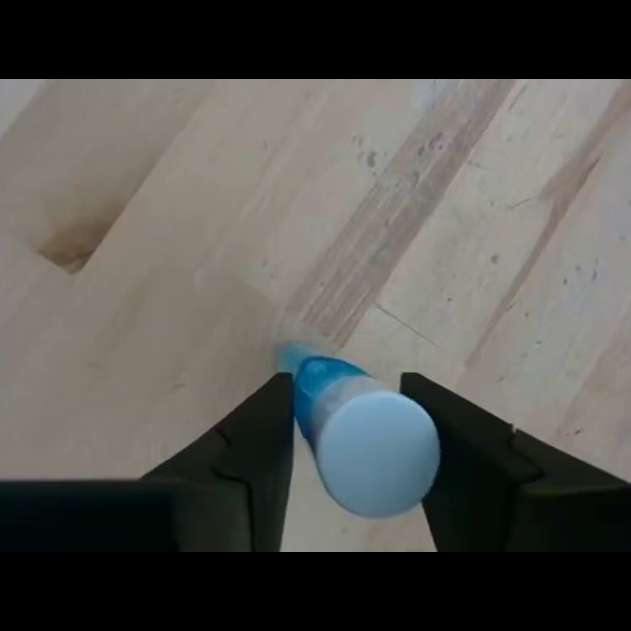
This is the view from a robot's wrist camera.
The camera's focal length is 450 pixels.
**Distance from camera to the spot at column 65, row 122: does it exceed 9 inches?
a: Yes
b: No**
b

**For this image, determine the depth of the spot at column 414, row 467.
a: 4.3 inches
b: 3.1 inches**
b

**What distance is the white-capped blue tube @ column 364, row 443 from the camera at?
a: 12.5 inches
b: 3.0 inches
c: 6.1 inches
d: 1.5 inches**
b

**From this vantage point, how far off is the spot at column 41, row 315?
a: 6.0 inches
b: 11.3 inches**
a

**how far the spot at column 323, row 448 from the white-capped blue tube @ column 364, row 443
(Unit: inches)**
0.3 inches

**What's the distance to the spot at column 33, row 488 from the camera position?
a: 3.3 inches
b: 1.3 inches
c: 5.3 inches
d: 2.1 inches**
b

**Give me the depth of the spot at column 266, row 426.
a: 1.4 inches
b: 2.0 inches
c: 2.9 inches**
c

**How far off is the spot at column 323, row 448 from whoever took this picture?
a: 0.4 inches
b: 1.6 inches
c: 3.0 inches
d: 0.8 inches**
c

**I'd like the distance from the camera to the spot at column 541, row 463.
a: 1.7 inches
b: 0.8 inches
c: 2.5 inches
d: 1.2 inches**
c

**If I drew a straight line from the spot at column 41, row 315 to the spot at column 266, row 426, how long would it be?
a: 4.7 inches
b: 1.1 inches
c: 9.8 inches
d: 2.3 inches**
a

